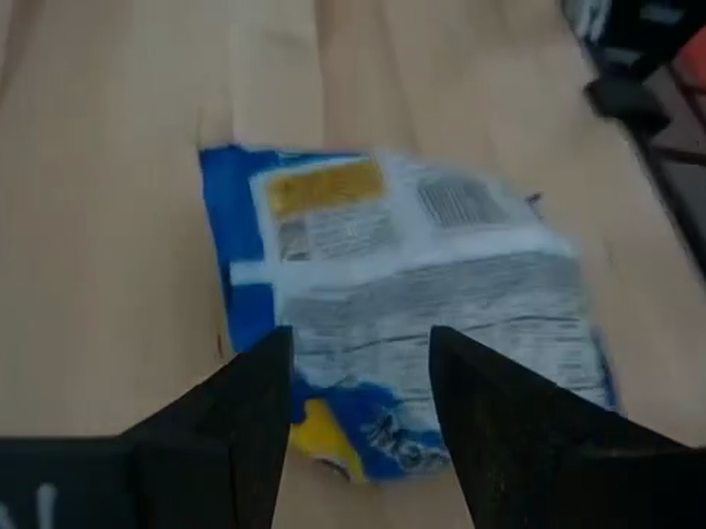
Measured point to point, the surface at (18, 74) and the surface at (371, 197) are six inches apart.
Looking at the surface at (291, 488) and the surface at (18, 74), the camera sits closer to the surface at (291, 488).
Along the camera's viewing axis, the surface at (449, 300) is six inches out.
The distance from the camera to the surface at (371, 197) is six inches.
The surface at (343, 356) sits five inches from the camera.
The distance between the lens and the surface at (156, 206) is seven inches.
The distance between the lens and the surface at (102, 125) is eight inches.
